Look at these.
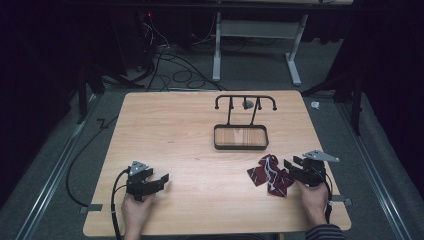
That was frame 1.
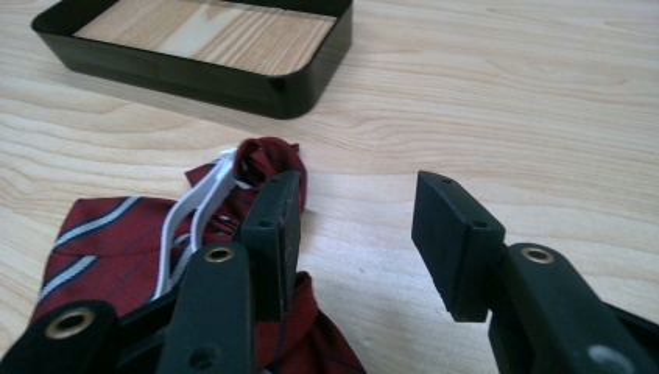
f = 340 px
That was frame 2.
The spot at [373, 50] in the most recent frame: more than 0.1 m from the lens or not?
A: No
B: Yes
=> B: Yes
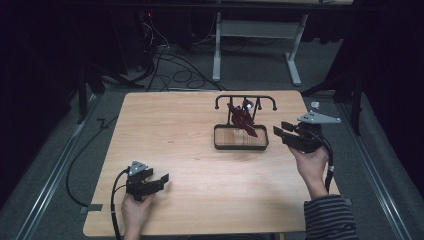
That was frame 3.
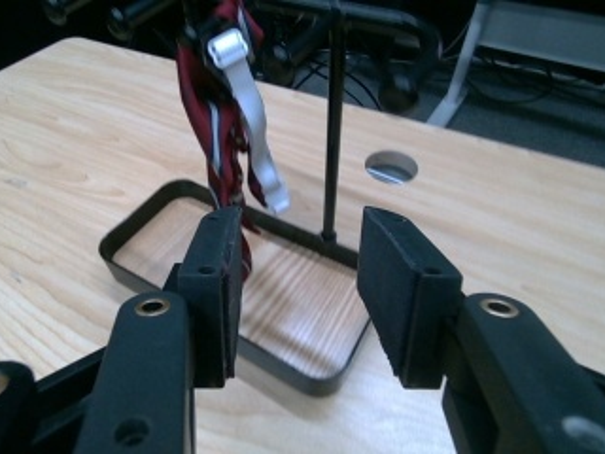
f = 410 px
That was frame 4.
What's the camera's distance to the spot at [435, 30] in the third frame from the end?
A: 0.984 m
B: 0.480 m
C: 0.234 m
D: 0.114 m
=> C: 0.234 m
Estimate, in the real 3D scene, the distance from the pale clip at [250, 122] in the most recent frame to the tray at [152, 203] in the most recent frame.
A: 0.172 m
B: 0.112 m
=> A: 0.172 m
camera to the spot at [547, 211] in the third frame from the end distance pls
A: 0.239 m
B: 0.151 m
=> B: 0.151 m
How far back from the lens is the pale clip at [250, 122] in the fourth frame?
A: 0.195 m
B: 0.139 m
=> A: 0.195 m
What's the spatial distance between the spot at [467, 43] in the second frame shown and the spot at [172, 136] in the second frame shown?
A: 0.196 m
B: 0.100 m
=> A: 0.196 m
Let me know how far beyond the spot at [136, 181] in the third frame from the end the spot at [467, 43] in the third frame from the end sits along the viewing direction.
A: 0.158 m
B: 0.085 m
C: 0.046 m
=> C: 0.046 m
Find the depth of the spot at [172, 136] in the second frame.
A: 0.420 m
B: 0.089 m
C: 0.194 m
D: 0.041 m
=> C: 0.194 m
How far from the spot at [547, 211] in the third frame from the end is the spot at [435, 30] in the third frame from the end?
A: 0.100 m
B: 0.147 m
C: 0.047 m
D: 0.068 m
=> B: 0.147 m
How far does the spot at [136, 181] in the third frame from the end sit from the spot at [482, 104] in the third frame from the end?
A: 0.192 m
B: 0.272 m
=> A: 0.192 m
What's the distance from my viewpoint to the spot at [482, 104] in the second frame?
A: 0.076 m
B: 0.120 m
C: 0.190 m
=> C: 0.190 m
